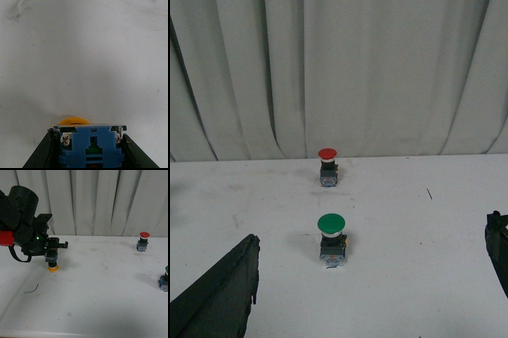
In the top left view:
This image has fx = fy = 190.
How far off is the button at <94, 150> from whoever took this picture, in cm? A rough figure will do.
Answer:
approximately 9 cm
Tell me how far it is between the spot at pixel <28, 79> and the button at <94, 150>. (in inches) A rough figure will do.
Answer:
approximately 4 in
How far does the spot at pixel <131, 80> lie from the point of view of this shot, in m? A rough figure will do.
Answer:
approximately 0.18 m
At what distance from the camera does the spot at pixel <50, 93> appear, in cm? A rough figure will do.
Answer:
approximately 16 cm
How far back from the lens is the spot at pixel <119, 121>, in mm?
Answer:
approximately 168 mm
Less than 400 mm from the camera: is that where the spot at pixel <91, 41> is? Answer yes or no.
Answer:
yes
